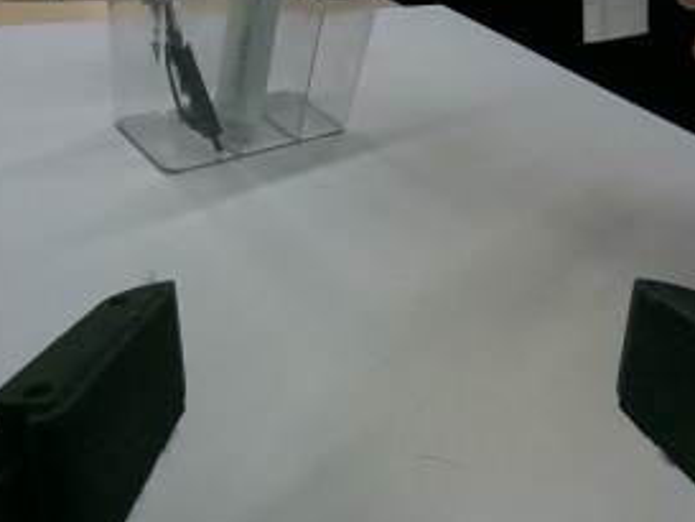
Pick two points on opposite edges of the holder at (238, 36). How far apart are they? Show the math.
Physical size ≈ 13.2 cm
Opposite edges: (113, 67), (360, 67)
Size in the image = 360 − 113 = 247 px
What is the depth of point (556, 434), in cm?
20.9
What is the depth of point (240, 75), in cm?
26.4
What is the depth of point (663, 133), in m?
0.49
